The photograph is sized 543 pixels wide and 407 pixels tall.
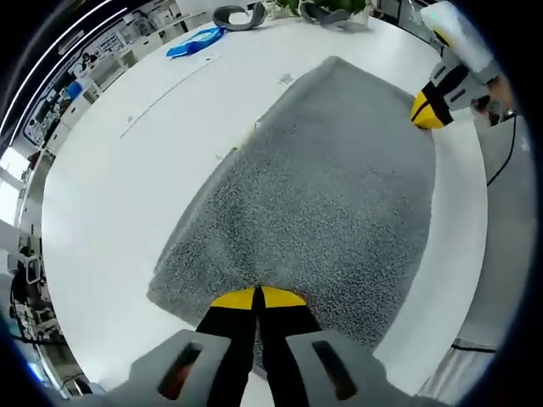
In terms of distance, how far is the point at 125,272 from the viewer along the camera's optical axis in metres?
0.14

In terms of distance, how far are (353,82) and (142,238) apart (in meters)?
0.32

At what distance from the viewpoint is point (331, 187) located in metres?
0.14

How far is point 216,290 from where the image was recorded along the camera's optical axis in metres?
0.12

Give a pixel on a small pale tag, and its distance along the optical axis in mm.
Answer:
(254, 127), 175 mm

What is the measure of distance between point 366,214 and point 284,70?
23.5 centimetres

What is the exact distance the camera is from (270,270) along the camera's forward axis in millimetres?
120

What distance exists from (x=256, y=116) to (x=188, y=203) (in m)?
0.12

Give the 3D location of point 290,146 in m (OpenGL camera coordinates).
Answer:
(0.022, 0.053, -0.152)

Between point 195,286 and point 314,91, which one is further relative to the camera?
point 314,91

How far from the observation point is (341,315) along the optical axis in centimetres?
10.0

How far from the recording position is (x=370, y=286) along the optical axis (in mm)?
104

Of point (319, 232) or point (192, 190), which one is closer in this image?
point (319, 232)

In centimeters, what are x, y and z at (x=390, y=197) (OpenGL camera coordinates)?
(10.6, 0.8, -12.5)

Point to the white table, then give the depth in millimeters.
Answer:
(119, 195), 175 millimeters

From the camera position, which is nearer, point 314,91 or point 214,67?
point 314,91

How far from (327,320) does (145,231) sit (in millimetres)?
179

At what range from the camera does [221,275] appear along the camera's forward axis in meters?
0.12

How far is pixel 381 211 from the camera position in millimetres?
123
